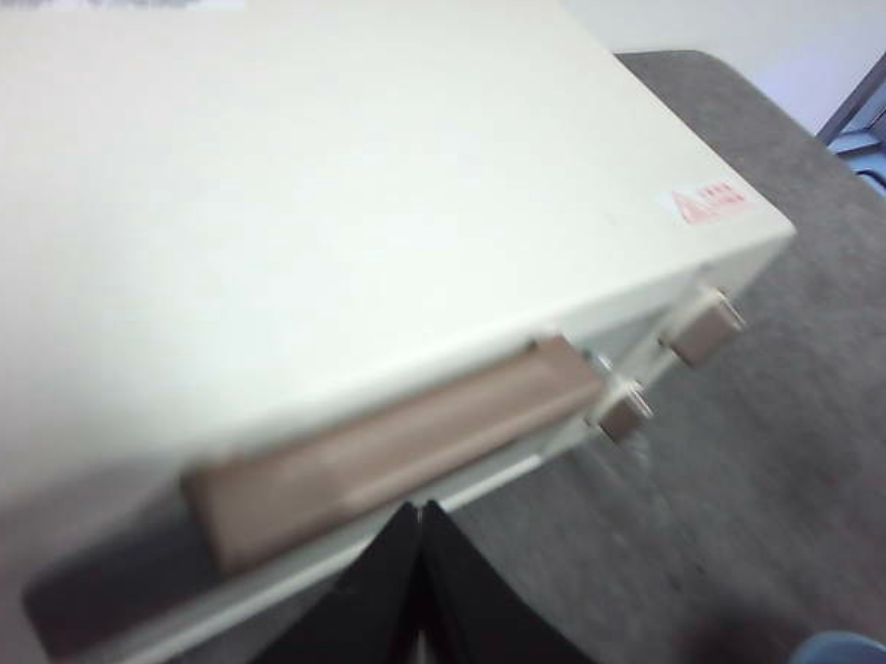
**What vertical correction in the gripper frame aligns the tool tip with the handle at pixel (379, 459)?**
0.8 in down.

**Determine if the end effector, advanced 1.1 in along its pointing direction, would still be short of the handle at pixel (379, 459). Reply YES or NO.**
YES.

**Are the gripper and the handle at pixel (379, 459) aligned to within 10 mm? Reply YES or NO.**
NO.

